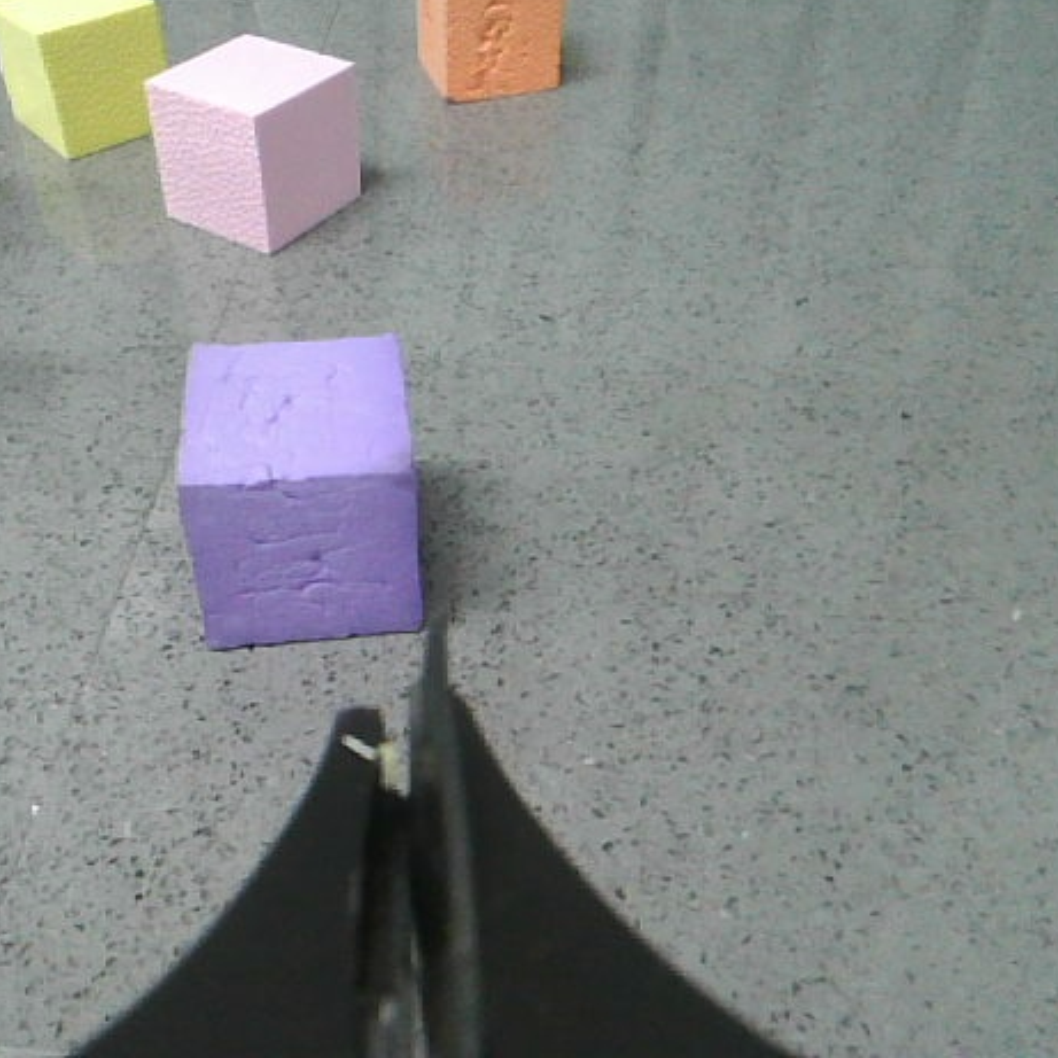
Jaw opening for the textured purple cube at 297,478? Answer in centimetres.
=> 5.7
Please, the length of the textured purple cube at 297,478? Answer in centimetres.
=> 8.0
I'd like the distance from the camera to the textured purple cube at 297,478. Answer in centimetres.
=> 27.0
